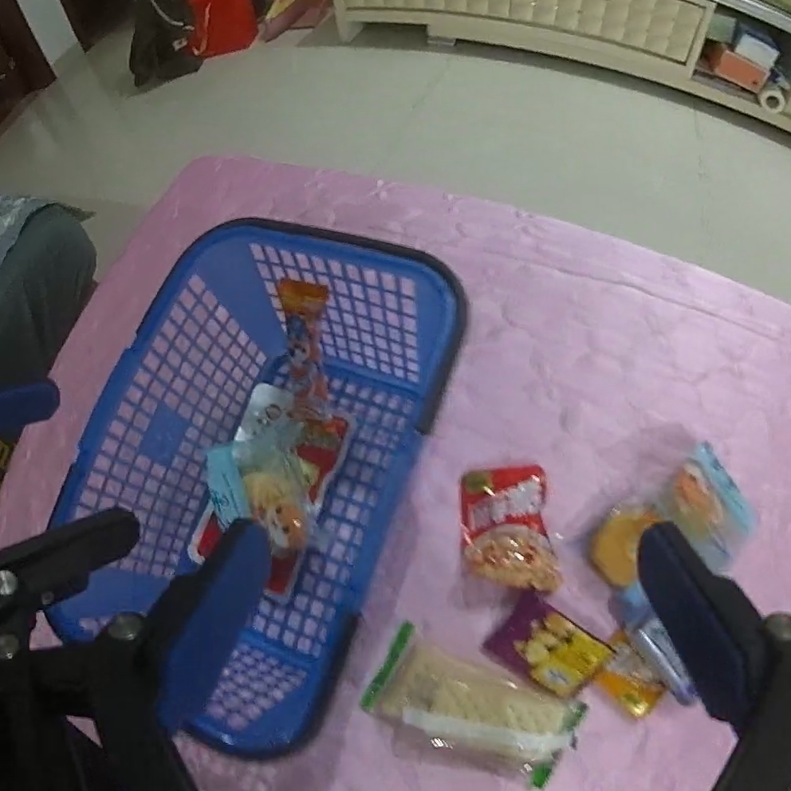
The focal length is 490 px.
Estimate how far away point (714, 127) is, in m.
1.068
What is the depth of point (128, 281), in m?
0.368
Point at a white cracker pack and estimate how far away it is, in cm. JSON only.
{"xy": [483, 710], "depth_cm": 24.0}
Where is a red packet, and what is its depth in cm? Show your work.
Location: (507, 526)
Edges: (496, 466), (514, 589)
Size in pixels = sqrt((514 - 496)^2 + (589 - 466)^2) = 124 px
Actual size: about 8.2 cm
Depth = focal length * actual size / size in pixels = 490 * 8.2 / 124 = 32.4 cm
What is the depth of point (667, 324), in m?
0.376
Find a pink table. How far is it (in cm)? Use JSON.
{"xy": [730, 343], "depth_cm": 36.8}
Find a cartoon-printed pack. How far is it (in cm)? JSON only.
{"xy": [268, 494], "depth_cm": 26.8}
